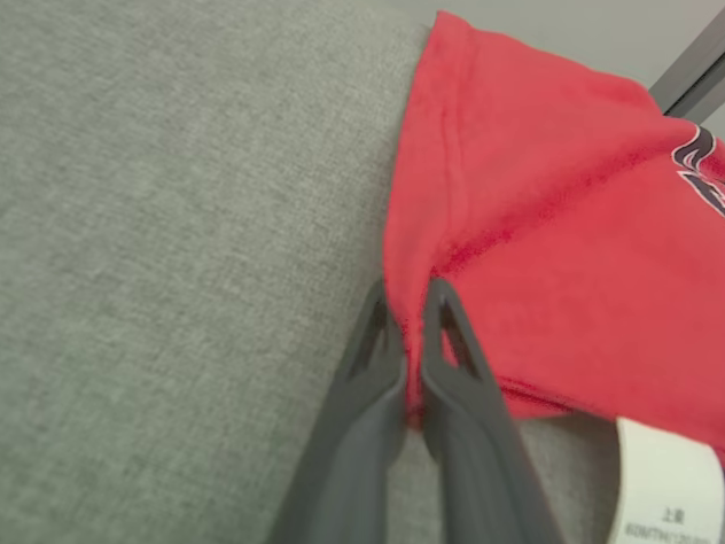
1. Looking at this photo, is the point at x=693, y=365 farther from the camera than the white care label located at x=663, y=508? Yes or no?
Yes.
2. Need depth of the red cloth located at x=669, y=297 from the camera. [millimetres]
157 millimetres.
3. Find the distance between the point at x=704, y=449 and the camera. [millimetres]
112 millimetres.
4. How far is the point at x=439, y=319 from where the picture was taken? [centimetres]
9.3 centimetres.
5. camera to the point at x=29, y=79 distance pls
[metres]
0.136 metres.
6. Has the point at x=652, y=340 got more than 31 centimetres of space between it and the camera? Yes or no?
No.
